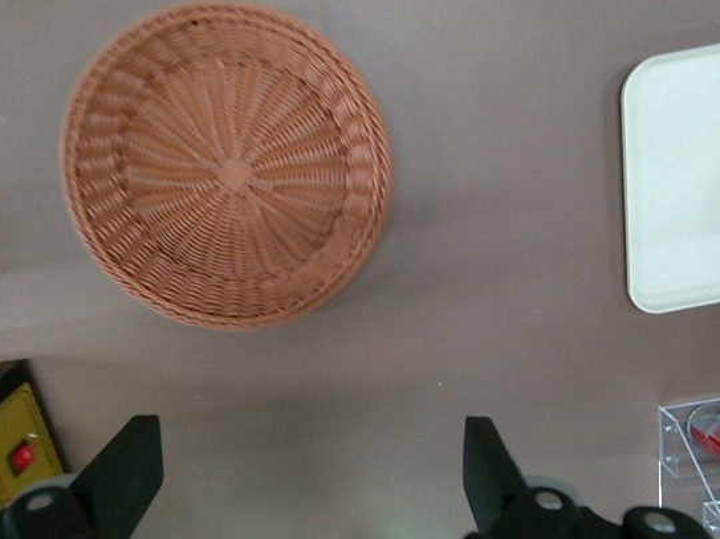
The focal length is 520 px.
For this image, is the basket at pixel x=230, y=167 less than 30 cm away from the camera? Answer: Nope
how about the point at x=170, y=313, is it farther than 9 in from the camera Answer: Yep
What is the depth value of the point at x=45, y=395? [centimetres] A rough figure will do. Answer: 57 cm
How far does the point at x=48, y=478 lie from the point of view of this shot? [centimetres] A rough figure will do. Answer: 56 cm
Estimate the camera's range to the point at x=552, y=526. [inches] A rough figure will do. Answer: 4 in
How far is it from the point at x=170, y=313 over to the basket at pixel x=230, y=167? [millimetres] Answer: 151 mm
